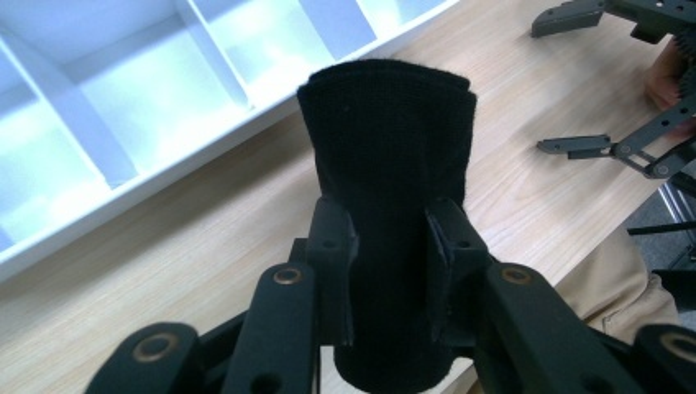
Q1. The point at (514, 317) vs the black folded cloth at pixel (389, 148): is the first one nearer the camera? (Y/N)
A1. Y

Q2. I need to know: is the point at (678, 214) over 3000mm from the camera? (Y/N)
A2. N

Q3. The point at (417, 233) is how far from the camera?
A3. ~9.3cm

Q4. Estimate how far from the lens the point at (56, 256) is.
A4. ~16.9cm

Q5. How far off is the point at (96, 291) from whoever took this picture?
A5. ~17.4cm

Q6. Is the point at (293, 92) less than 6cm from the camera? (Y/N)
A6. N

